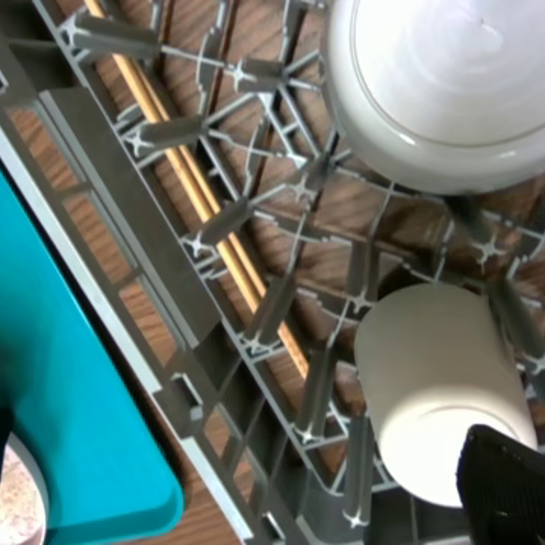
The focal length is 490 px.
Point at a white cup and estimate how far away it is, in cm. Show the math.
Pixel: (436, 370)
Edges: (370, 415), (517, 372)
Size in the image = sqrt((517 - 370)^2 + (415 - 372)^2) = 153 px
Real size: about 6.1 cm
Depth = focal length * real size / size in the image = 490 * 6.1 / 153 = 19.5 cm
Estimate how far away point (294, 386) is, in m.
0.33
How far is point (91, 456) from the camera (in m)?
0.41
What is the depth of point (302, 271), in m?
0.30
